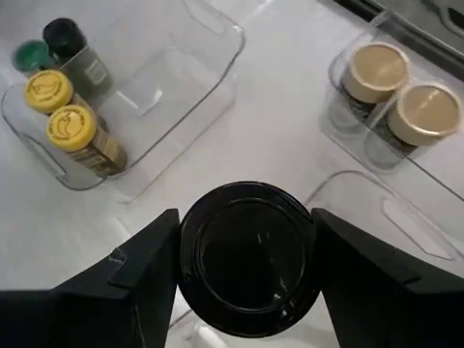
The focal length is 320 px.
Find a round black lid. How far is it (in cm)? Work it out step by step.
Position in the image: (247, 255)
Opposite edges: (179, 259), (315, 259)
Size in pixels = 315 − 179 = 136 px
Physical size ≈ 3.9 cm
Depth = focal length × physical size / size in pixels = 320 × 3.9 / 136 = 9.2 cm
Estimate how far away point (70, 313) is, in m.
0.036
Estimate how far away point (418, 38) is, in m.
0.438
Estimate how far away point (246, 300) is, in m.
0.087
